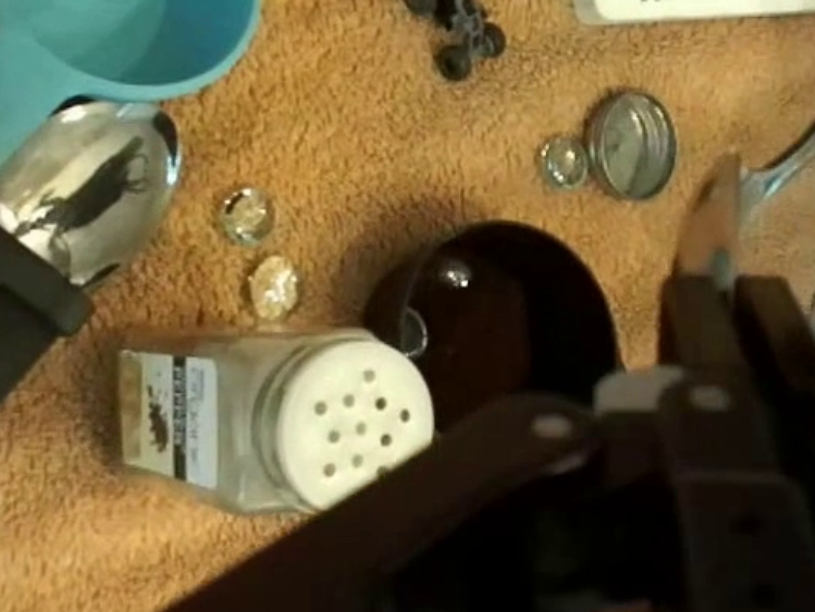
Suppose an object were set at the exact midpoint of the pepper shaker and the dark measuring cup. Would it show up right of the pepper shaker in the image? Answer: yes
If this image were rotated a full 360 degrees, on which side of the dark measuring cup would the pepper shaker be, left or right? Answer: left
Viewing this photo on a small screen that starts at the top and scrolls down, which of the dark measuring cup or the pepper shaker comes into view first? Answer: the dark measuring cup
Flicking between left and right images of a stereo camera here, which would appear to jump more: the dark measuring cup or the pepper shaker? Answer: the pepper shaker
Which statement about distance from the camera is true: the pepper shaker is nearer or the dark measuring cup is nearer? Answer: the pepper shaker is nearer
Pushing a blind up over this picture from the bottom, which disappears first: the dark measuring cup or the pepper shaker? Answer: the pepper shaker
